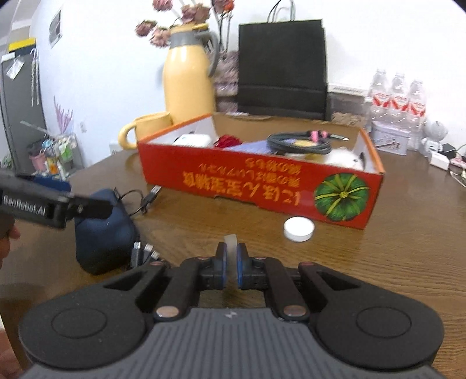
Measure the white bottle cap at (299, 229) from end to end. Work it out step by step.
Actual size: about 3.1 cm
Opposite edges: (283, 229), (314, 229)
Size in pixels = 314 - 283 = 31 px
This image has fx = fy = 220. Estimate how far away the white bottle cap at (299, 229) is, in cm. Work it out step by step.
Depth = focal length * actual size / size in pixels = 220 * 3.1 / 31 = 22.0 cm
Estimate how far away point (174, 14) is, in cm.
63.1
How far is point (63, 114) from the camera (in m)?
1.394
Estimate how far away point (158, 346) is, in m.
0.040
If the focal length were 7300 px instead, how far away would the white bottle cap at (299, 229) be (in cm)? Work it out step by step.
Depth = focal length * actual size / size in pixels = 7300 * 3.1 / 31 = 730.0 cm
